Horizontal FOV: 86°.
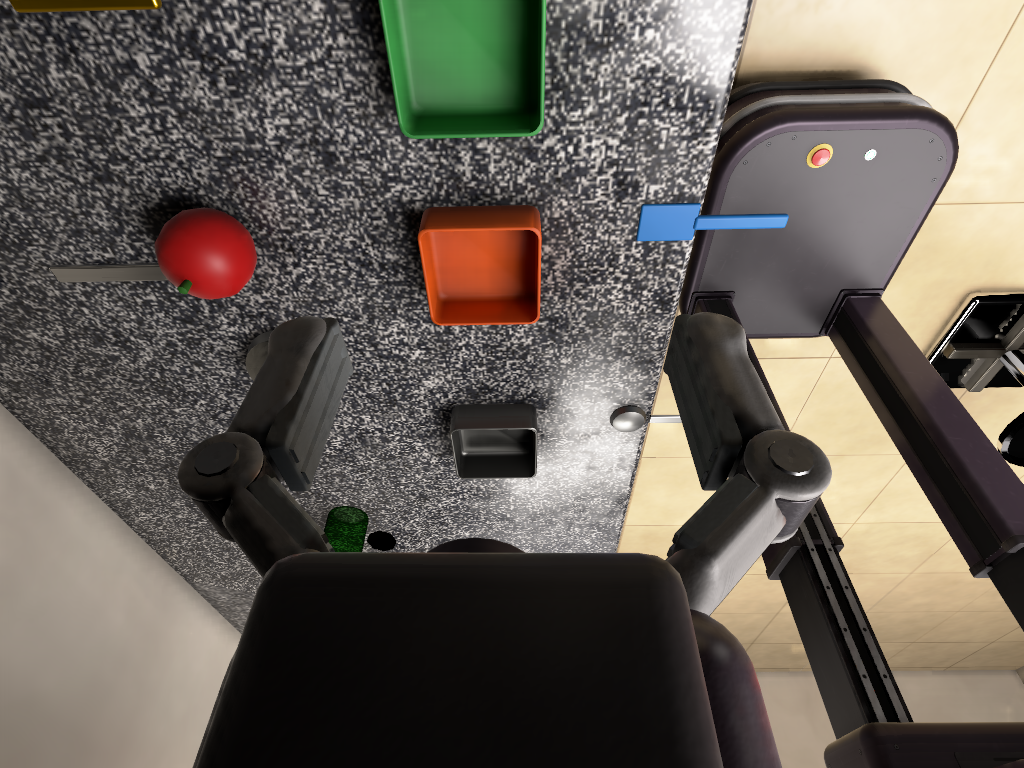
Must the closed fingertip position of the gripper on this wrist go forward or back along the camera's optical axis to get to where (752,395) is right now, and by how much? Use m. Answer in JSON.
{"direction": "back", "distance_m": 0.024}

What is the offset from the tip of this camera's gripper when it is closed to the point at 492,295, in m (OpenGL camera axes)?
(-0.018, 0.075, -0.405)

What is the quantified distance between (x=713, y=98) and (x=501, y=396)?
14.19 inches

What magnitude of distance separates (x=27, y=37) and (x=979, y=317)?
85.14 inches

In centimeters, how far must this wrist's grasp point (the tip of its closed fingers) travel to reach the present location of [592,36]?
34.4

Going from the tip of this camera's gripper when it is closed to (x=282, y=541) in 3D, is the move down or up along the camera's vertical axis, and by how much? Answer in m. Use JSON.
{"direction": "down", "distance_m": 0.032}

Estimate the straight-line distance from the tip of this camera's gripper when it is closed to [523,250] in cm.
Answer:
38.6

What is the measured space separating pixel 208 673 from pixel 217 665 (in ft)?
0.10

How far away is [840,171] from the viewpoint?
108.6cm

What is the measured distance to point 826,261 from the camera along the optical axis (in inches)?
48.70

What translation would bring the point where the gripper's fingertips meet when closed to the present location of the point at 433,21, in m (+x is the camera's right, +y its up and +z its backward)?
(-0.051, 0.232, -0.243)

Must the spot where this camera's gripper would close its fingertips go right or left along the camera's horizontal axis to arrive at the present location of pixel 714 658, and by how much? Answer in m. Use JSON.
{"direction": "right", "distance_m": 0.021}

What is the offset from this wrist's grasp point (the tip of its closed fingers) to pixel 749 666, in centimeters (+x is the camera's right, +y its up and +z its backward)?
(2.6, -3.9, 6.3)

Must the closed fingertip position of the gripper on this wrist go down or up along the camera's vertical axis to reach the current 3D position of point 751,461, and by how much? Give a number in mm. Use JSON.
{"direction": "down", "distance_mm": 22}

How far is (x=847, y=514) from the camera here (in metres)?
2.55

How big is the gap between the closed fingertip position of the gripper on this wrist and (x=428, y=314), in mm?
438

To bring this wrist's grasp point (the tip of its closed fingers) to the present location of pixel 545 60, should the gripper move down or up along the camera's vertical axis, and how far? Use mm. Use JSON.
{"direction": "up", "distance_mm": 217}

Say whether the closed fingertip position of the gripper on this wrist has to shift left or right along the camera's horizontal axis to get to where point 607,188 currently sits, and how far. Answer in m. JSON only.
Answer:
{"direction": "right", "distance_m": 0.080}

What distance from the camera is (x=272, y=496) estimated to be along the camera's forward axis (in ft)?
0.28

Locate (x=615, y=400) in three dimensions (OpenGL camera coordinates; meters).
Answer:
(0.121, -0.019, -0.638)
